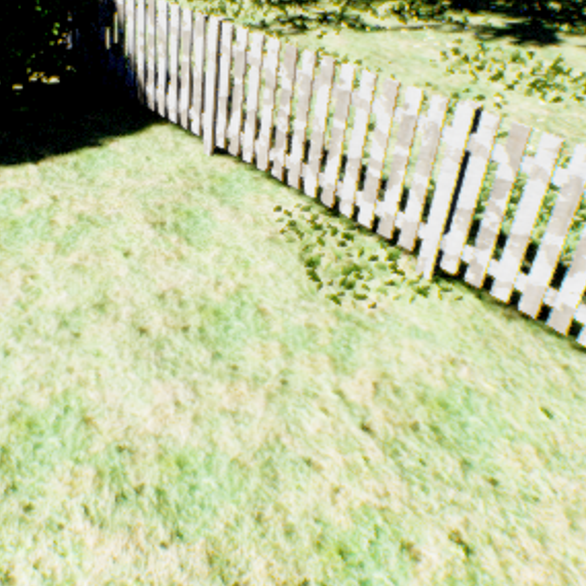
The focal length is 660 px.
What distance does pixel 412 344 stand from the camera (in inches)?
186

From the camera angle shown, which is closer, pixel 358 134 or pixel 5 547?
pixel 5 547

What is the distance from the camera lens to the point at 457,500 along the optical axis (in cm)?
383

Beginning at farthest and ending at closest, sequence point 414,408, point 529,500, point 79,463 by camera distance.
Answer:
1. point 414,408
2. point 529,500
3. point 79,463

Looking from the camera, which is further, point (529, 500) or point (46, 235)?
point (46, 235)

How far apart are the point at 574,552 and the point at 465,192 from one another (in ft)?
7.16

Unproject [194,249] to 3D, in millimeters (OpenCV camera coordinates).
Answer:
(-809, -359, 5233)

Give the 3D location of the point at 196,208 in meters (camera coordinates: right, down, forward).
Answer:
(-0.87, -0.76, 5.72)

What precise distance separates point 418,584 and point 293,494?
2.20ft

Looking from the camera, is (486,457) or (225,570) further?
(486,457)

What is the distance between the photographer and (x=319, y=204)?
602 centimetres

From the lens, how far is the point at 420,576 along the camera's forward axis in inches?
136

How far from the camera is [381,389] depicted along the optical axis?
4.35 meters

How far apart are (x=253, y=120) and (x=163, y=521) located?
3660mm

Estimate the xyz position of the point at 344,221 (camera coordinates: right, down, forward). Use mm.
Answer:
(397, -644, 5770)

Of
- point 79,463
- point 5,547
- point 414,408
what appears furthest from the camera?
point 414,408

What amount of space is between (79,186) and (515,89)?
19.4 ft

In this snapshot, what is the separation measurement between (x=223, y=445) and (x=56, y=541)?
1016 mm

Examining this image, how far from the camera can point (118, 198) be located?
5.69m

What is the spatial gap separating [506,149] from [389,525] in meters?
2.38

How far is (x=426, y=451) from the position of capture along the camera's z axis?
13.3 feet

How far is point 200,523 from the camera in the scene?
136 inches

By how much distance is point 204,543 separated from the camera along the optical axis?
3.37 metres
